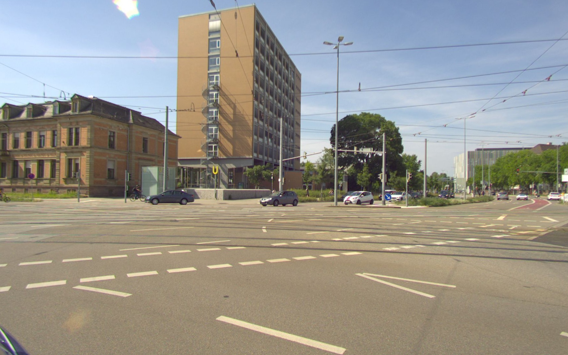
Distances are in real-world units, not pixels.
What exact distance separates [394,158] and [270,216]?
60339mm

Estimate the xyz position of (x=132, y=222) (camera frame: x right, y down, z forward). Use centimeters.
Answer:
(-661, 191, 1417)

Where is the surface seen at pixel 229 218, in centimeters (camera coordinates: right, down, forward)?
(-282, 204, 1694)

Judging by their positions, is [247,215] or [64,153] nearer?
[247,215]

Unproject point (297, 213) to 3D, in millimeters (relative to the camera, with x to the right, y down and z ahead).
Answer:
(848, 2275, 21763)

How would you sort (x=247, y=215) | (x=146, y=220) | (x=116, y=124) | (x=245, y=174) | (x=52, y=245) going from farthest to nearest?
1. (x=245, y=174)
2. (x=116, y=124)
3. (x=247, y=215)
4. (x=146, y=220)
5. (x=52, y=245)

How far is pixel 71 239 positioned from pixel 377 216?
15925 mm

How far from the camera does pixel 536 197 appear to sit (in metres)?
70.5

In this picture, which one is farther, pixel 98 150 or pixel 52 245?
pixel 98 150

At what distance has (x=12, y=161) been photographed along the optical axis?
158 ft

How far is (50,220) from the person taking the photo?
14.5 m

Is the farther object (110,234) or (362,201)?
(362,201)

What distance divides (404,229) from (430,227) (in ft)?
5.87

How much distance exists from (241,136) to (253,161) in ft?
18.2

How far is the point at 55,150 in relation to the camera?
44.6 m

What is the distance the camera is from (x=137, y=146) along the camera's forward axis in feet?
167

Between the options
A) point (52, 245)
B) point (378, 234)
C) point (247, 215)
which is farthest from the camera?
point (247, 215)

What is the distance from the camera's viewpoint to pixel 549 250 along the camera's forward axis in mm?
9186

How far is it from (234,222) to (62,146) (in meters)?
41.3

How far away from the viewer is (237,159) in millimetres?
67565

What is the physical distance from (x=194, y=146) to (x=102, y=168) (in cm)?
2642

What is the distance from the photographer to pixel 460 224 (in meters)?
15.9

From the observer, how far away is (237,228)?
41.9 feet
